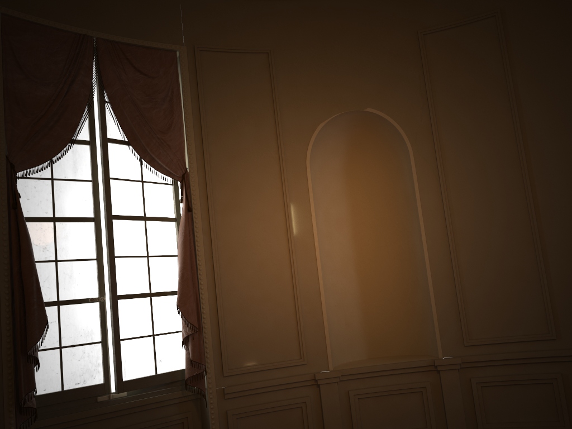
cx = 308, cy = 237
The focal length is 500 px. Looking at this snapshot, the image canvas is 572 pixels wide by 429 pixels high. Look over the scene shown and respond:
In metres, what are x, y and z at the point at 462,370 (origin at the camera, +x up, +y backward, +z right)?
(-1.11, -4.13, 1.28)

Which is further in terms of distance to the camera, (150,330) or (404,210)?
(404,210)

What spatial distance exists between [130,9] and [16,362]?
9.42ft

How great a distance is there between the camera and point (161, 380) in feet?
12.7

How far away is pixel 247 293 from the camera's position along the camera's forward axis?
4.12 metres

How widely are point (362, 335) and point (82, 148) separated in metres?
2.91

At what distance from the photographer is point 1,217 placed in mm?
3256

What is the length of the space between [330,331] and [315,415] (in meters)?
0.71

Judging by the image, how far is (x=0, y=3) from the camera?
3485mm

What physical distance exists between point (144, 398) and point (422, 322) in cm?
242

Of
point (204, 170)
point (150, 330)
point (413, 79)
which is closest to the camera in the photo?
point (150, 330)

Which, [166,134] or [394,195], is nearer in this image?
[166,134]

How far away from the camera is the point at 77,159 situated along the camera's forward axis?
3.87 meters

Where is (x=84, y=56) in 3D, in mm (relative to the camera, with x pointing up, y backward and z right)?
(1392, -3816, -1728)

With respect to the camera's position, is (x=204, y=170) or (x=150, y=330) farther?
(x=204, y=170)

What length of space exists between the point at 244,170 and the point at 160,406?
6.68ft

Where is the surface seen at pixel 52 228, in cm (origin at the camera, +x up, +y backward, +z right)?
(6, -368, -190)

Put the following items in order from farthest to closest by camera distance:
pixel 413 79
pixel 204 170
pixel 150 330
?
1. pixel 413 79
2. pixel 204 170
3. pixel 150 330

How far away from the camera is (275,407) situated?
4030 millimetres

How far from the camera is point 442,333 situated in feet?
13.7

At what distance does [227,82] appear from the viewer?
435 cm

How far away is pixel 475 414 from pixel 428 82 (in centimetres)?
287

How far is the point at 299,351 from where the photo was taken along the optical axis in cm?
416
